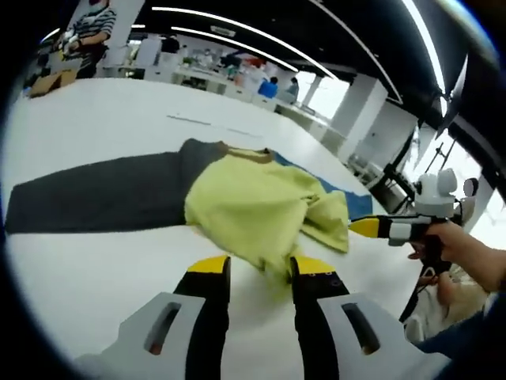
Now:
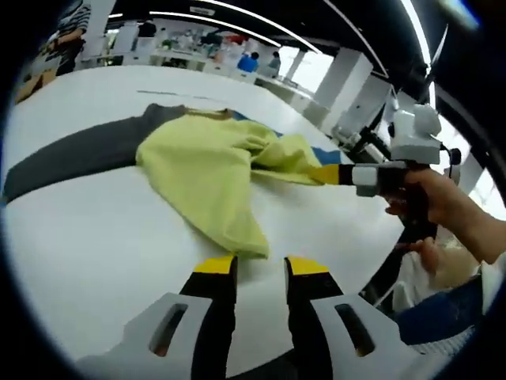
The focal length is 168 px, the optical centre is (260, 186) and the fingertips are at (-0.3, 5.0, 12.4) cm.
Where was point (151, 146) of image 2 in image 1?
[201, 197]
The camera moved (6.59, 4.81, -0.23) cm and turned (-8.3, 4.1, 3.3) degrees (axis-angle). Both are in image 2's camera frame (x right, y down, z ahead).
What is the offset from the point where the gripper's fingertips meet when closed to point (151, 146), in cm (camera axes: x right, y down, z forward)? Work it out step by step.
In image 1: (201, 197)
Lens distortion: too large to triangulate
Depth ≈ 18.6 cm
Right of the camera ≈ -14.5 cm
Down from the camera ≈ -5.4 cm
From the fingertips = (right, down, depth) - fingertips = (-14.5, -5.4, 18.6) - (-0.3, 5.0, 12.4) = (-14.2, -10.4, 6.2) cm
Would the fingertips close on that exact spot? no
